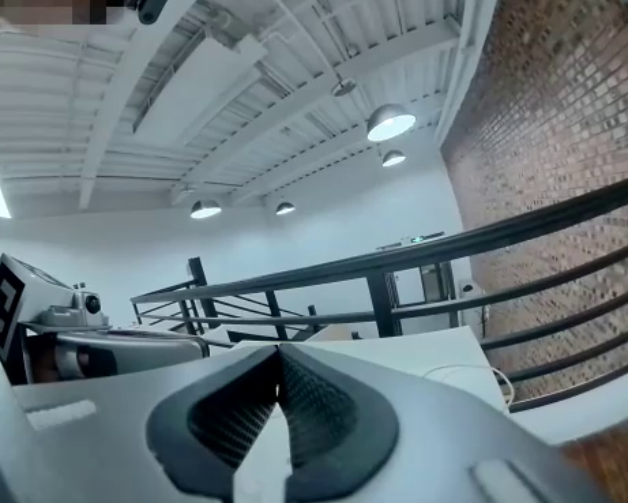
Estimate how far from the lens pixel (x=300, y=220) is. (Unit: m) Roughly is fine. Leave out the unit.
6.03
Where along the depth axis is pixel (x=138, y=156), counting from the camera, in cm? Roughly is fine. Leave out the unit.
219
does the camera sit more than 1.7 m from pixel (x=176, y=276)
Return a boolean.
true
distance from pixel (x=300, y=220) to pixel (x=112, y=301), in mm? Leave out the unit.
5020
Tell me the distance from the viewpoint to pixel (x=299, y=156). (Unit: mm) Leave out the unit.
4401
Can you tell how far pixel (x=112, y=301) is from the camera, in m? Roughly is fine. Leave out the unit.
2.51
